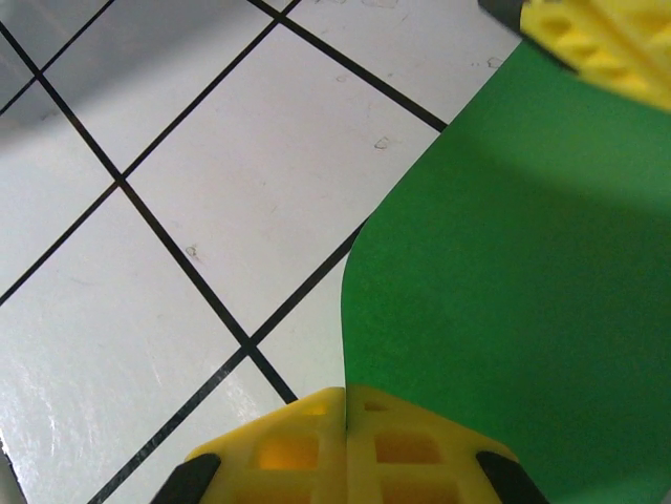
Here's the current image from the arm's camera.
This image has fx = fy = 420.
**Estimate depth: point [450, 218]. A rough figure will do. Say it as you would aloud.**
five inches

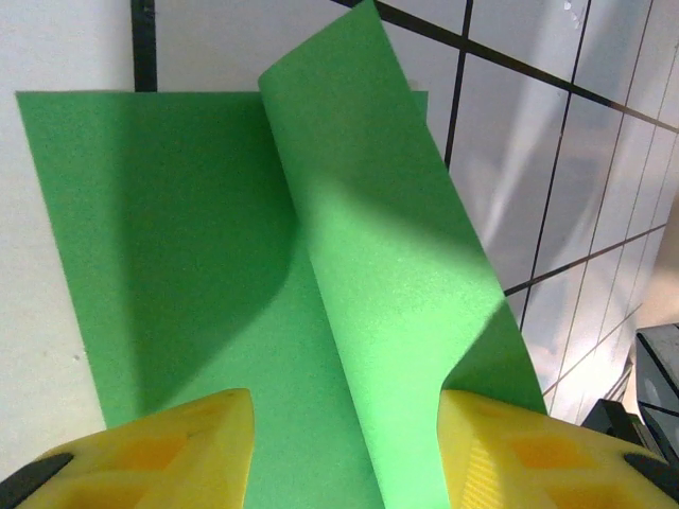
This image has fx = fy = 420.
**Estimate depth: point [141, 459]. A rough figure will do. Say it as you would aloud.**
three inches

